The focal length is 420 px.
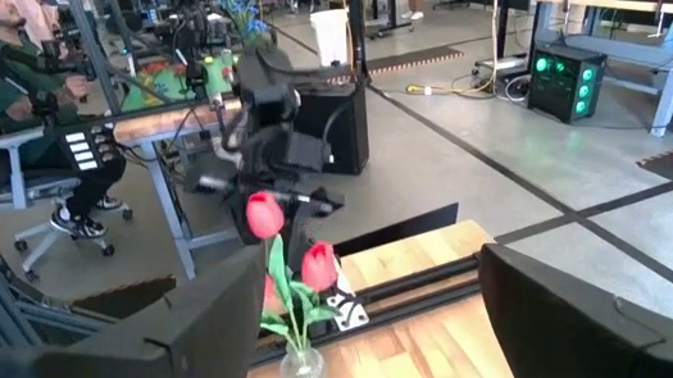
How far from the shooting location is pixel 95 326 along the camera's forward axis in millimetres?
513

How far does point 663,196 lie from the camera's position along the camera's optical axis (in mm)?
2242

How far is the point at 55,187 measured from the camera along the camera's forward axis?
2.00 metres

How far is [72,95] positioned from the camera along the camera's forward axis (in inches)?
71.20

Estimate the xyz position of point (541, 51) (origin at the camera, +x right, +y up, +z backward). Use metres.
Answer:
(1.595, 1.066, -3.248)

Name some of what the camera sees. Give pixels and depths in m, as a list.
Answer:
- seated person [8, 72]: 1.687 m

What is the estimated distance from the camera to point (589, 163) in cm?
262.9

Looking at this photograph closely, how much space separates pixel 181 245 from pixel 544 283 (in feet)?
6.68

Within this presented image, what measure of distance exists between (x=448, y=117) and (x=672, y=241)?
1.91 meters

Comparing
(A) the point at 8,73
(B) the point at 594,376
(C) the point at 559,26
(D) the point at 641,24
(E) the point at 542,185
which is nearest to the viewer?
(B) the point at 594,376

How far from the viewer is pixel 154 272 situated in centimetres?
205.7

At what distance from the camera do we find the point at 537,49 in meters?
3.28

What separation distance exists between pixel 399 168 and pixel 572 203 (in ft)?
3.49

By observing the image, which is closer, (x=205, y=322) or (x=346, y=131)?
(x=205, y=322)

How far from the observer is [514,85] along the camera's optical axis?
370.6 centimetres

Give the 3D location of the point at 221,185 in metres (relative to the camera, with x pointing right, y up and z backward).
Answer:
(-0.127, 0.004, -0.453)

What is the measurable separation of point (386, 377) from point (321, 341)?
11.6 centimetres

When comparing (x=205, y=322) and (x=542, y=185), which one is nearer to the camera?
(x=205, y=322)
